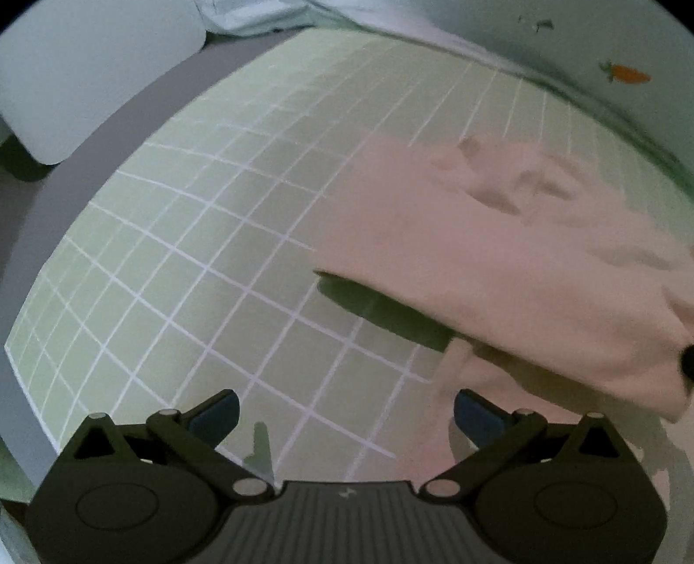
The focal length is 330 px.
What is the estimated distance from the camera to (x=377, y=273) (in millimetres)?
190

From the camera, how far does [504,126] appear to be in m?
0.278

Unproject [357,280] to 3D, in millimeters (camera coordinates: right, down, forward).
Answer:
(6, -1, 189)

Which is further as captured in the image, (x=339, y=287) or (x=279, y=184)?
(x=279, y=184)

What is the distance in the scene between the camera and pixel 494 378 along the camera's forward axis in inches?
6.52

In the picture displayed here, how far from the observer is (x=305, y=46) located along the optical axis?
382mm

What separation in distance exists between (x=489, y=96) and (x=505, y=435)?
0.369 meters

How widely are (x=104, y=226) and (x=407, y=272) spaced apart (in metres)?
0.276

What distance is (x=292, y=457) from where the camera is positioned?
0.506 ft

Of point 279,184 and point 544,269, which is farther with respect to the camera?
point 279,184

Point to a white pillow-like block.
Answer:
(85,72)

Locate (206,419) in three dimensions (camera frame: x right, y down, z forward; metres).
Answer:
(-0.048, 0.046, 0.096)

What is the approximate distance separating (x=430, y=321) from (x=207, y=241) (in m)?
0.165

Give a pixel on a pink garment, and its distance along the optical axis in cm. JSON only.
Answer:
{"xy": [500, 260], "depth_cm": 19.2}

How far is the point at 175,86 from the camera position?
36.5cm

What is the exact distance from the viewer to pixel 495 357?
17.2 centimetres

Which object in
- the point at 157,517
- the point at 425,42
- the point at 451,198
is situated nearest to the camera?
the point at 157,517

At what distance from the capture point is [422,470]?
0.148 m

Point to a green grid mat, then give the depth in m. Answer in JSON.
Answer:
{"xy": [194, 260], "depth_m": 0.215}

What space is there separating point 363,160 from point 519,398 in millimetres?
208
